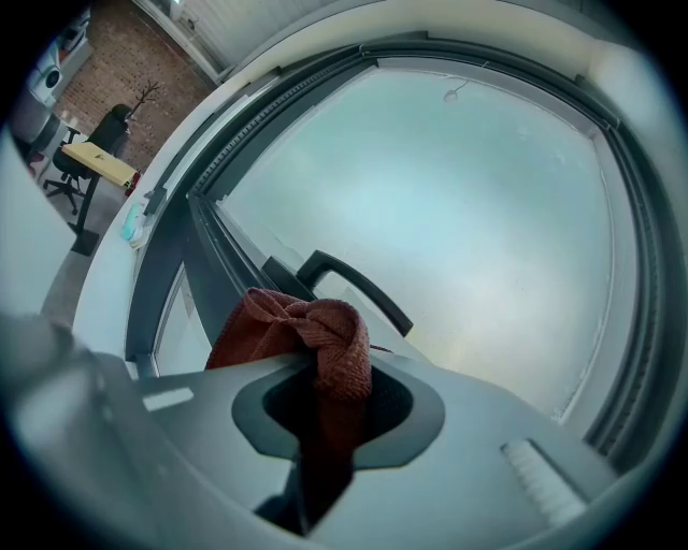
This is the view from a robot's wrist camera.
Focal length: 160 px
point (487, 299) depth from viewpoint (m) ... 0.135
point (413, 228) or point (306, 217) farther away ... point (306, 217)
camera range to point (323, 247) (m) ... 0.211
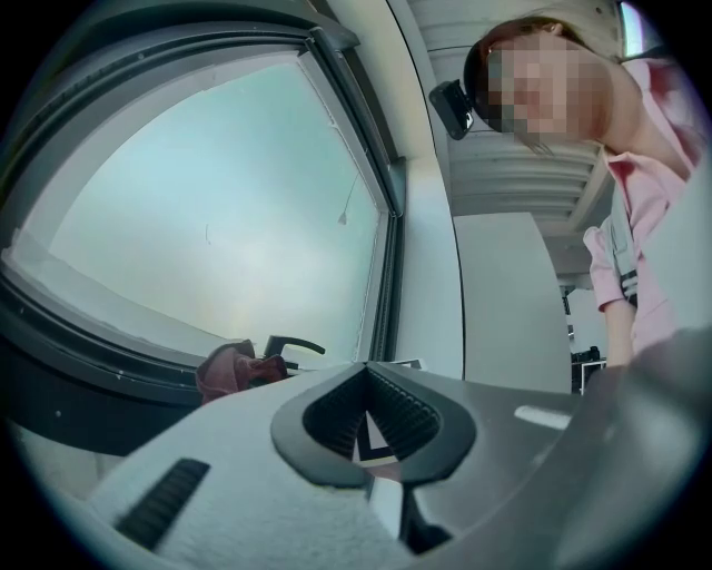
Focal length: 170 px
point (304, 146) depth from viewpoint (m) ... 0.346
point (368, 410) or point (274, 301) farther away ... point (274, 301)
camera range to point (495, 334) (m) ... 0.502
